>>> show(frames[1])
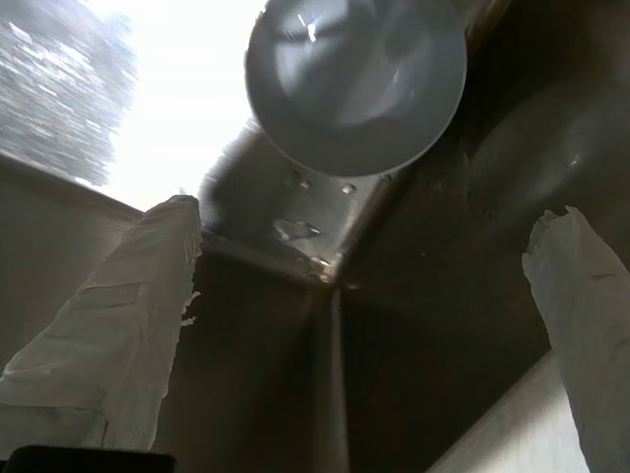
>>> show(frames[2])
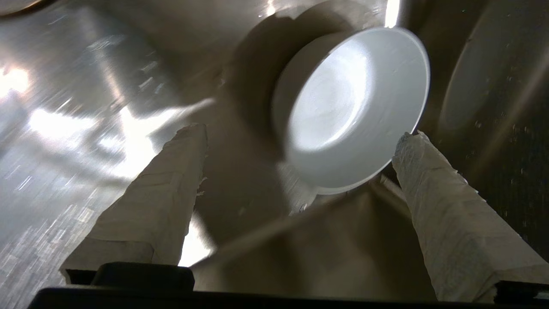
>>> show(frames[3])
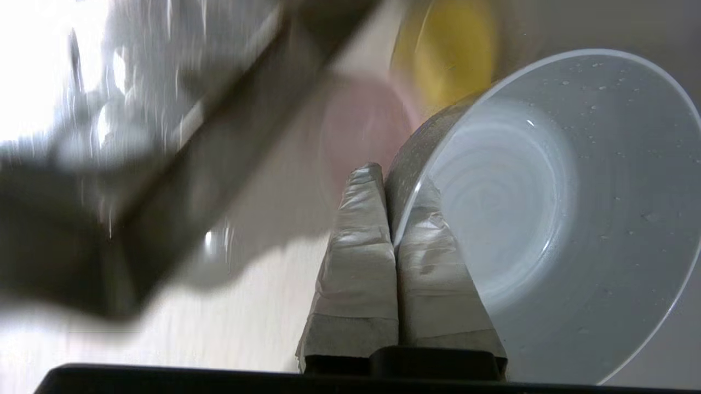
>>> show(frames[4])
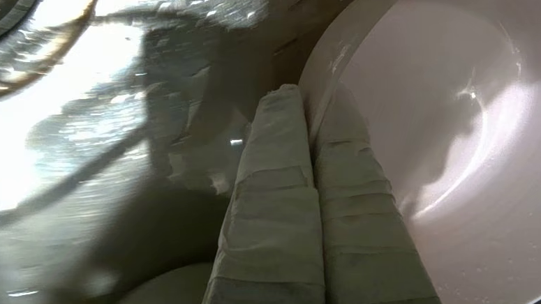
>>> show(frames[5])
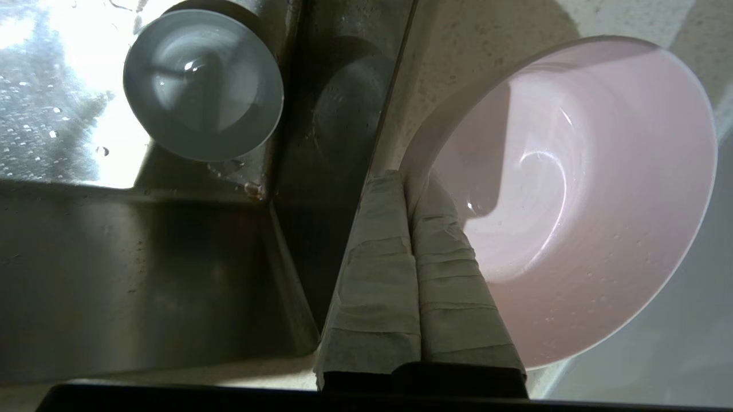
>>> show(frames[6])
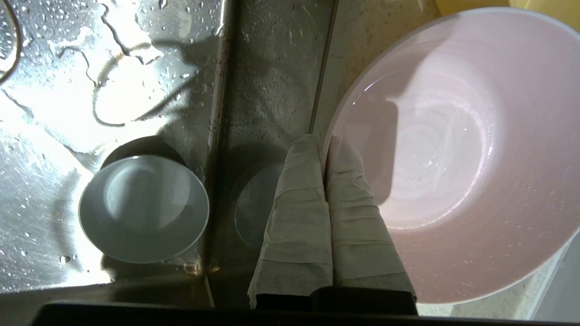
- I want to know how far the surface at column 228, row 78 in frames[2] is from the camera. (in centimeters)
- 19.8 cm
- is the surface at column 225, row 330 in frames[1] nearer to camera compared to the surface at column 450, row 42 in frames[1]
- Nope
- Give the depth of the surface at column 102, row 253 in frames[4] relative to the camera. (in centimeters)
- 20.4 cm
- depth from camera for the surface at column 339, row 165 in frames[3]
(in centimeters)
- 37.4 cm
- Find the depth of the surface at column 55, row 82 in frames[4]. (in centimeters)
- 18.0 cm
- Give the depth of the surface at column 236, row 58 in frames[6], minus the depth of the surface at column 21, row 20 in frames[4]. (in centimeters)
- 15.7 cm
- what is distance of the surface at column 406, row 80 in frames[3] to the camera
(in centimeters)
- 39.8 cm
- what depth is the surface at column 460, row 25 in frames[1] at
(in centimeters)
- 29.6 cm
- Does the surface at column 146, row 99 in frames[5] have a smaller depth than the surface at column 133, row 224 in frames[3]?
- Yep
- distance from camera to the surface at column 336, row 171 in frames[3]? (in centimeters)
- 37.2 cm
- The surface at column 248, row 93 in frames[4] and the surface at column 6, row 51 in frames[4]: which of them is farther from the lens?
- The surface at column 248, row 93 in frames[4]
